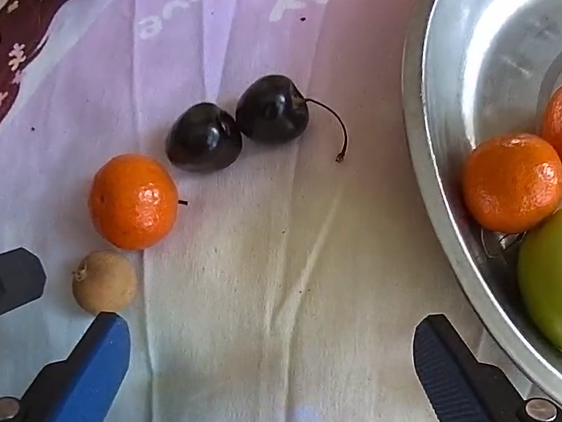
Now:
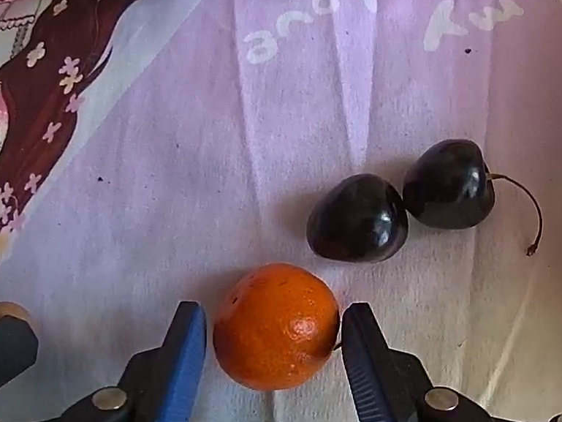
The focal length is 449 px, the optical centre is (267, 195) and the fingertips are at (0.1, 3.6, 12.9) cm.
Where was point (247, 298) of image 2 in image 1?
[105, 175]
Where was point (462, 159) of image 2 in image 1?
[274, 87]
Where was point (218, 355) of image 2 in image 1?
[95, 229]
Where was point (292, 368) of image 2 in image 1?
[141, 227]
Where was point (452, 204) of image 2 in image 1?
[270, 122]
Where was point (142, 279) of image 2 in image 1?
[56, 198]
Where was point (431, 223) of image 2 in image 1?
[257, 139]
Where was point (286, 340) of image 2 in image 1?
[134, 203]
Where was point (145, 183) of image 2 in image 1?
[63, 129]
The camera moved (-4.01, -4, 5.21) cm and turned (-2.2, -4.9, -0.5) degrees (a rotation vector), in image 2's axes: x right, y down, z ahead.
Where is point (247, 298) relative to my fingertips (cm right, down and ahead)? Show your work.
Match in image 1: (105, 175)
Lens distortion: small
Without the rotation = (105, 175) rotated by (2.2, 4.9, 0.5) degrees = (147, 157)
Shift in y = 157 − 298 = -141 px
Pixels from centre = 157 − 195 = -38 px
Depth = (focal length × move down − pixels from centre × move ahead) / shift = (449 × (-4) − (-38) × 5.21) / (-141) = (-1796 − (-197.98)) / (-141) = -1598.02 / (-141) = 11.3 cm
Right of the camera = (x − centre x) × depth / focal length = (247 − 267) × 11.3 / 449 = -0.5 cm
Down from the camera = (y − centre y) × depth / focal length = (298 − 195) × 11.3 / 449 = 2.6 cm
Offset = (right, down, depth) − fingertips = (-0.5, 2.6, 11.3) − (0.1, 3.6, 12.9) = (-0.6, -1.0, -1.6) cm
Between the fingers? maybe
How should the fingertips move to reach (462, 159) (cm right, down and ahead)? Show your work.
Match in image 1: (274, 87)
Lens distortion: too large to triangulate
Estimated depth ≈ 12.5 cm
Right of the camera ≈ 5.8 cm
Down from the camera ≈ -1.1 cm
Offset = (right, down, depth) − fingertips = (5.8, -1.1, 12.5) − (0.1, 3.6, 12.9) = (5.7, -4.7, -0.4) cm
Between the fingers? no
